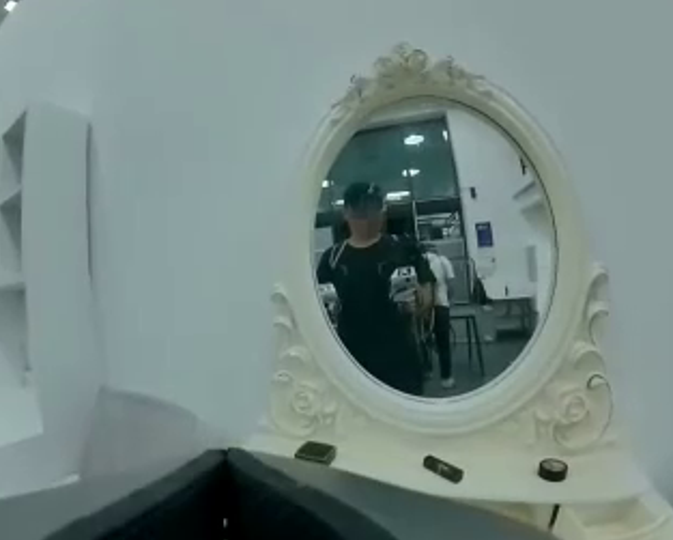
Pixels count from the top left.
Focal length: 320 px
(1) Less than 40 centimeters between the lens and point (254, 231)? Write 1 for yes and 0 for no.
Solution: 0
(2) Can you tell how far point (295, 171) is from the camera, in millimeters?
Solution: Roughly 672 millimeters
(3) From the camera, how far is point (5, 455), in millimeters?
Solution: Roughly 516 millimeters
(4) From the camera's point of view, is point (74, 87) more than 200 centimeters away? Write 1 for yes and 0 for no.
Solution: 0
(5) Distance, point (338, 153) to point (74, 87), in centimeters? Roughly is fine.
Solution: Roughly 125 centimeters
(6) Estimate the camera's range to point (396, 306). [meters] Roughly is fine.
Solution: Roughly 0.65 meters
